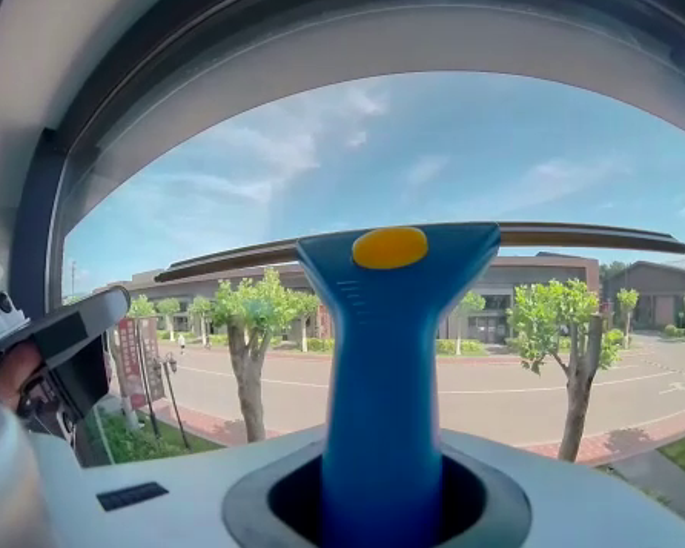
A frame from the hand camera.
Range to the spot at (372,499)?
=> 5 centimetres
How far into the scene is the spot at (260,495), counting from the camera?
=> 5 centimetres
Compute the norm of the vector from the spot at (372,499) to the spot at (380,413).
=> 3 centimetres
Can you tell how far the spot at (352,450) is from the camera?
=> 6 centimetres
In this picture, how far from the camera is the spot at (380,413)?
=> 6 centimetres
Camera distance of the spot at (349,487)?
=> 6 centimetres
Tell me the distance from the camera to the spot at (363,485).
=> 6 centimetres
